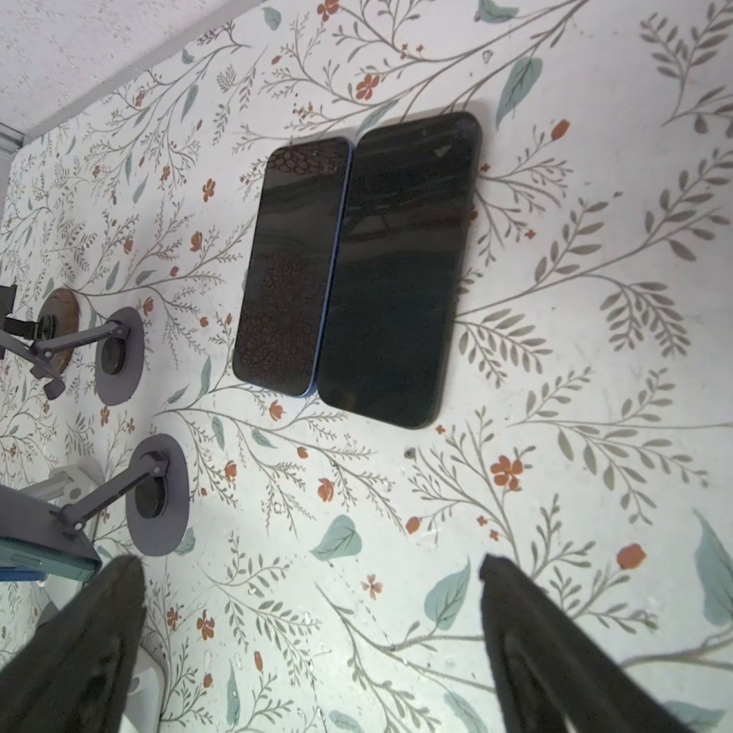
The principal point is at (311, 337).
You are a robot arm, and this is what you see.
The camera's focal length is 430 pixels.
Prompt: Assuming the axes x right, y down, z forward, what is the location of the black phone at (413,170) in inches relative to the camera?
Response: (2.1, -3.1, 8.8)

